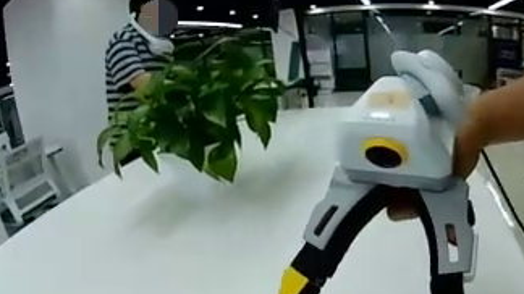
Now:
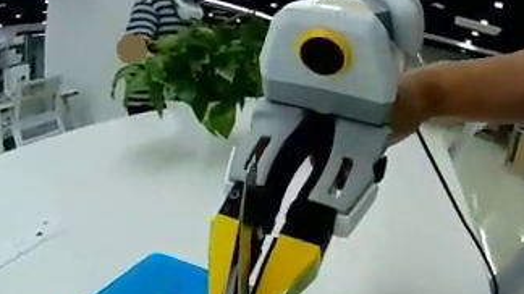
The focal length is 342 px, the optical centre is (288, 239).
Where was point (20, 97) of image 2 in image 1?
[5, 168]
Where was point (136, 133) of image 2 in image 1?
[136, 190]
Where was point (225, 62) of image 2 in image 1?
[212, 103]
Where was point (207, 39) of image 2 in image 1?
[185, 79]
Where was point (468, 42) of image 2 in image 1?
[431, 3]
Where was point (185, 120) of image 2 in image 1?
[183, 170]
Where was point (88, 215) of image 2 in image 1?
out of view
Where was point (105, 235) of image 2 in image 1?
out of view
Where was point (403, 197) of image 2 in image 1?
hidden
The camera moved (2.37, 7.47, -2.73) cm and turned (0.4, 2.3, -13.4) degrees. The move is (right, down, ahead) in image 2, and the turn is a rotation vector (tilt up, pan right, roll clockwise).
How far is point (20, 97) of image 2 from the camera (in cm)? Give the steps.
Match in image 1: (5, 168)
Lens distortion: too large to triangulate
Estimated depth ≈ 184.2 cm
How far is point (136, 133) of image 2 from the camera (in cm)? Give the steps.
Match in image 1: (136, 190)
Lens distortion: too large to triangulate
Estimated depth ≈ 94.2 cm
